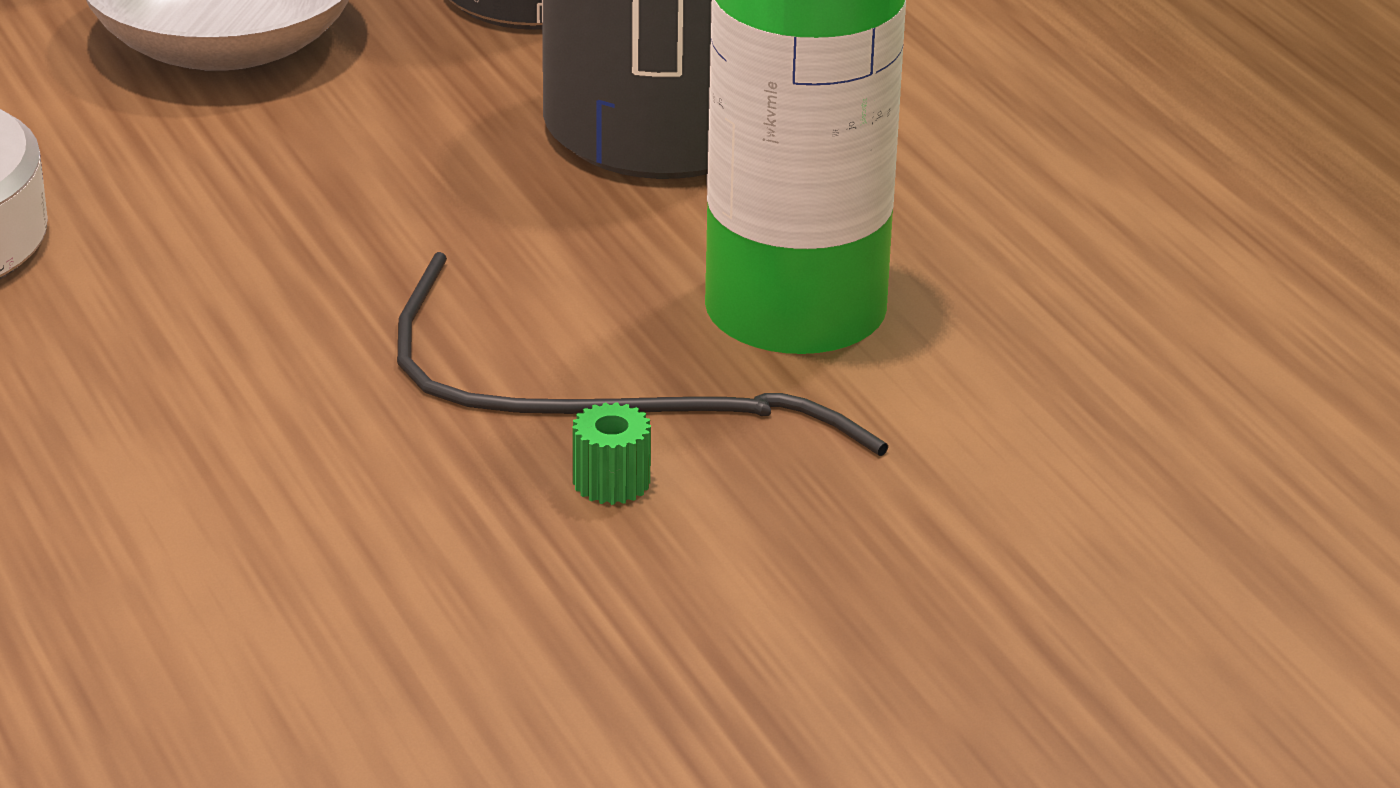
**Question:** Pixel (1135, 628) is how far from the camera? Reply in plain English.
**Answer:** The camera sees pixel (1135, 628) at a depth of 93.1 centimetres.

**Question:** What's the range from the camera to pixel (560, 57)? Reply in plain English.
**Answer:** Relative to the camera, pixel (560, 57) sits at a depth of 112.0 centimetres.

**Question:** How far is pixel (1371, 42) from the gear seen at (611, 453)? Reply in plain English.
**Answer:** The 3D distance between pixel (1371, 42) and the gear seen at (611, 453) comes to 41.1 centimetres.

